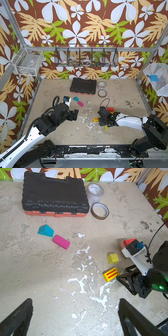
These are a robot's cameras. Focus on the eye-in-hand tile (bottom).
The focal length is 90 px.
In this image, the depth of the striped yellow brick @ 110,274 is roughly 14.4 in.
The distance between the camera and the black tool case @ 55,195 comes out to 14.6 in.
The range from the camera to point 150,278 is 10.8 in.
